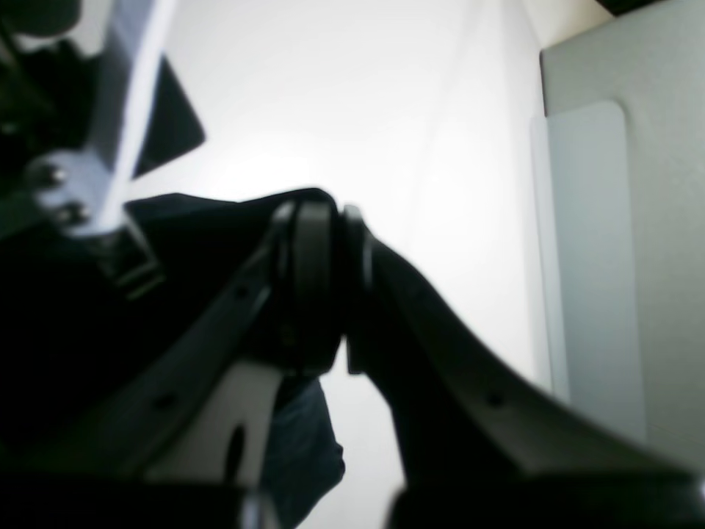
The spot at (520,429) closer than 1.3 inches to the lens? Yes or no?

no

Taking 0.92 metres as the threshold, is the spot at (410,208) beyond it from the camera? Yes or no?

no

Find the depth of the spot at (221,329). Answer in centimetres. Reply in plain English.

The depth of the spot at (221,329) is 7.4 centimetres.

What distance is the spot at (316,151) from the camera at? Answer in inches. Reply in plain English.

The spot at (316,151) lies at roughly 12.1 inches from the camera.

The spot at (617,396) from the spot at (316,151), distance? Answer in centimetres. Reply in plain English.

Straight-line distance, the spot at (617,396) to the spot at (316,151): 61.0 centimetres.

